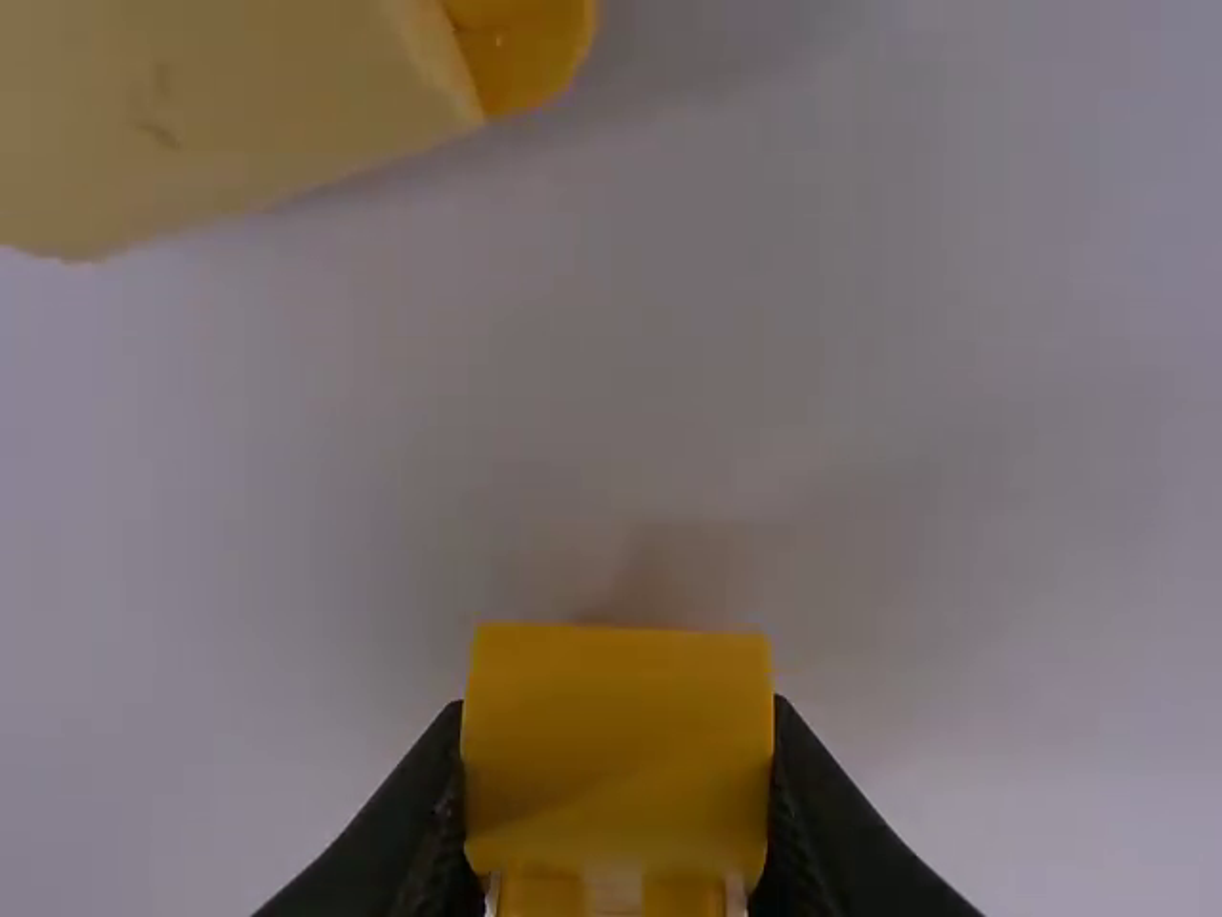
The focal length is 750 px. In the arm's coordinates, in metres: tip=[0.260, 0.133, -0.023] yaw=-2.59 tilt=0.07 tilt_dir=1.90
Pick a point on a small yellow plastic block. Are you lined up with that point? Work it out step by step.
Small yellow plastic block: pixel (619, 736)
Where the gripper would land: (618, 742)
Offset right in the image ≈ 0.000 m
Offset up in the image ≈ 0.015 m
Image right, in the arm's axes = (cos(yaw), sin(yaw)) = (cos(-2.59), sin(-2.59)) = (-0.852, -0.524)
Image up, in the arm's axes = (-sin(yaw), cos(yaw)) = (0.524, -0.852)
Move = offset right · image right + offset up · image up = 0.000 · (-0.852, -0.524) + 0.015 · (0.524, -0.852) = (0.008, -0.013) m
Target = tip + move = (0.260, 0.133) + (0.008, -0.013) = (0.268, 0.120) m
Distance to move = √(0.008² + (-0.013)²) = 0.015 m
Lined up (within 0.02 m)? 0.015 < 0.02, so yes
